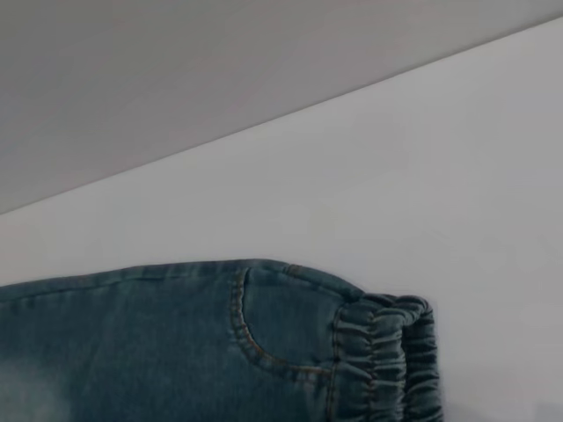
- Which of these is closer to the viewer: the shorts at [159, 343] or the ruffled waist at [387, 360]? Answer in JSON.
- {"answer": "ruffled waist"}
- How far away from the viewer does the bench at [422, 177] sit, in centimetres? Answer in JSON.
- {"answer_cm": 36.5}
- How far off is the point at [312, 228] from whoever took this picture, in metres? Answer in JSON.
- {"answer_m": 0.384}
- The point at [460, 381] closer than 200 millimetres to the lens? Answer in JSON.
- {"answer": false}
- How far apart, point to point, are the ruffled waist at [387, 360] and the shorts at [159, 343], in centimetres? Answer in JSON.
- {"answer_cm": 17.2}
